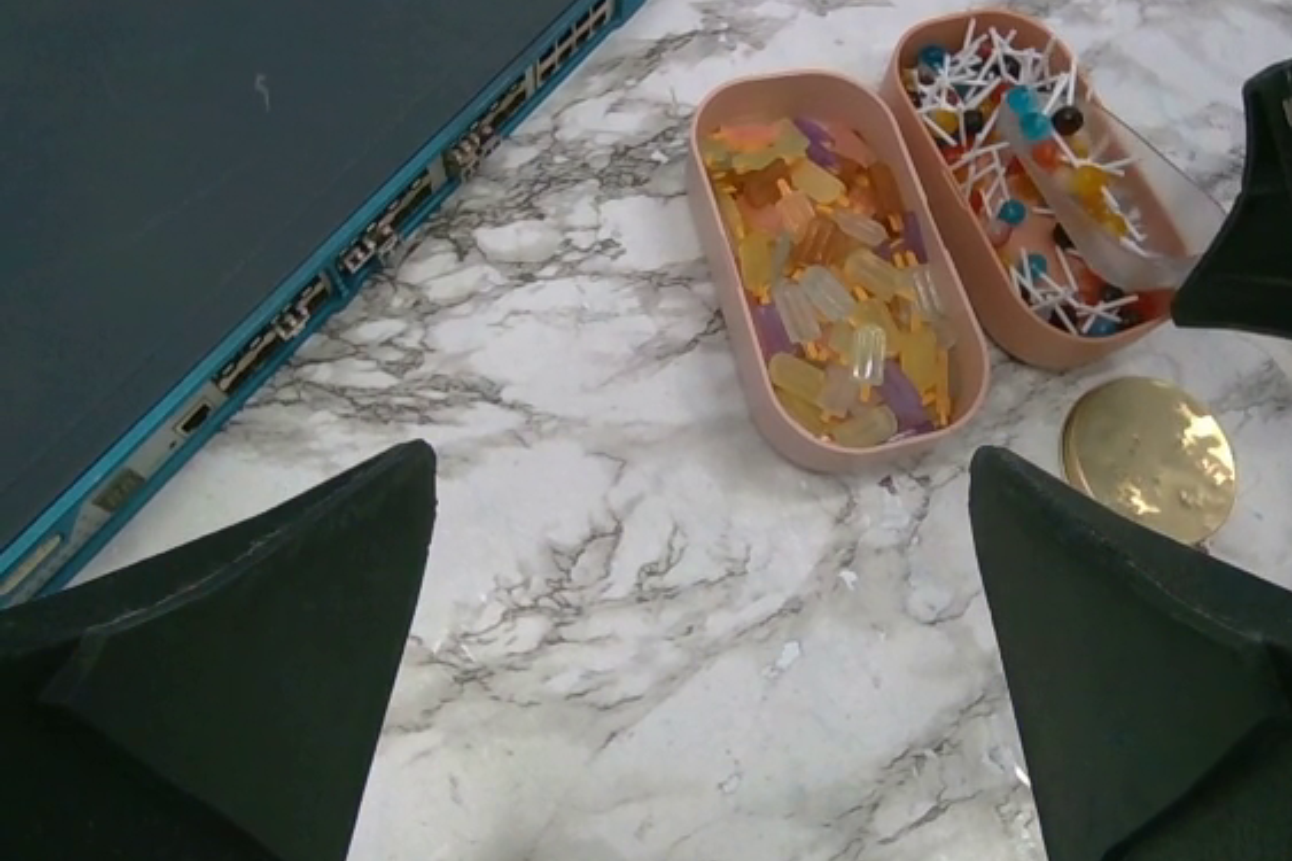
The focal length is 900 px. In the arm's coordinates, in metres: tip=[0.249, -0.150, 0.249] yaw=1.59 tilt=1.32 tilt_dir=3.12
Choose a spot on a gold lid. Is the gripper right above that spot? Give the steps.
Gold lid: pixel (1143, 446)
Spot straight below the gripper: (631, 648)
Gap right in the image ≈ 0.235 m
Gap up in the image ≈ 0.095 m
Image right, in the arm's axes = (cos(yaw), sin(yaw)) = (cos(1.59), sin(1.59)) = (-0.019, 1.000)
Image up, in the arm's axes = (-sin(yaw), cos(yaw)) = (-1.000, -0.019)
Move = gap right * image right + gap up * image up = 0.235 * (-0.019, 1.000) + 0.095 * (-1.000, -0.019) = (-0.099, 0.233) m
Goal = tip + move = (0.249, -0.150) + (-0.099, 0.233) = (0.150, 0.083) m
Length of the move = sqrt((-0.099)^2 + 0.233^2) = 0.253 m
Lined up (within 0.02 m)? 0.253 >= 0.02, so no
